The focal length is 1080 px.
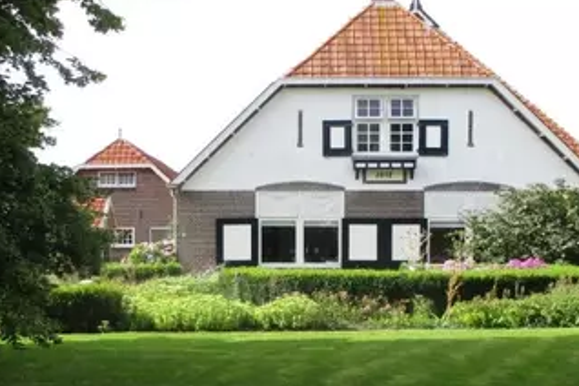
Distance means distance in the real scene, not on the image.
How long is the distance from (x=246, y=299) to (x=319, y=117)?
10437mm

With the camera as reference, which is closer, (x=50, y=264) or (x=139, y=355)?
(x=50, y=264)

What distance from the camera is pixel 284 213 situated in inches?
1249

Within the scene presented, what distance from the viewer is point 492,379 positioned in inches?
422

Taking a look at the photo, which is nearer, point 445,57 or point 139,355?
point 139,355

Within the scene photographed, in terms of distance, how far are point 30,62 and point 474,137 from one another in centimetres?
2204

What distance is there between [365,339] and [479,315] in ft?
13.7

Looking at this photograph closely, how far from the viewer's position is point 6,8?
8.94 meters

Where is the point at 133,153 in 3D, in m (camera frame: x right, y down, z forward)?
(-7.80, -1.94, 54.04)

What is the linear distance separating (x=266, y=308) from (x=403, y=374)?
9327mm

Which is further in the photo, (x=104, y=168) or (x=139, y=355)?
(x=104, y=168)

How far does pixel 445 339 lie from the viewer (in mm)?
15643

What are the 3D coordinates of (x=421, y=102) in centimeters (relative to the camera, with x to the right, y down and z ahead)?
(381, -258, 3171)

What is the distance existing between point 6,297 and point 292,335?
7626mm

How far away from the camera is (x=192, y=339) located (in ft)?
54.8

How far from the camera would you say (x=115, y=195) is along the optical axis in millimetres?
52953

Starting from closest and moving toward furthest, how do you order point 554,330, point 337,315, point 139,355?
point 139,355 → point 554,330 → point 337,315

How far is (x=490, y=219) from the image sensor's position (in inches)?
1042

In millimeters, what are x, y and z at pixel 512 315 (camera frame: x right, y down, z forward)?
(4012, 2219, 19410)

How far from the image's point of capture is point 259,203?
31.8 meters

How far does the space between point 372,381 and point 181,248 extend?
856 inches

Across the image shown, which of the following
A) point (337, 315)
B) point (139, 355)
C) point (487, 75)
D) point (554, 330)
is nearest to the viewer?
point (139, 355)

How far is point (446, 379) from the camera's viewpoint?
10.8m
